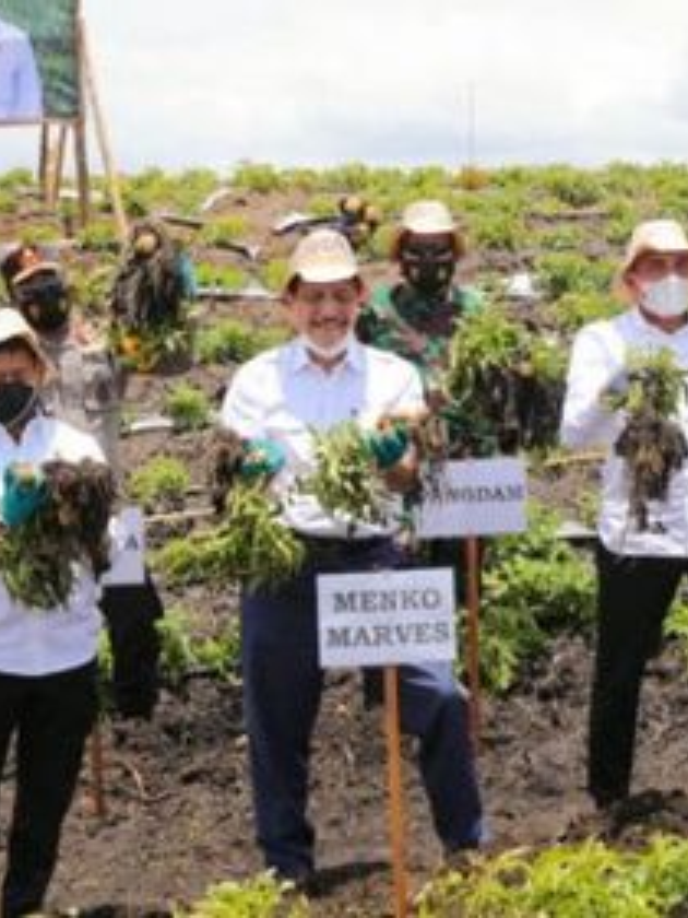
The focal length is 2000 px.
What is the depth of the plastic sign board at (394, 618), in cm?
559.0
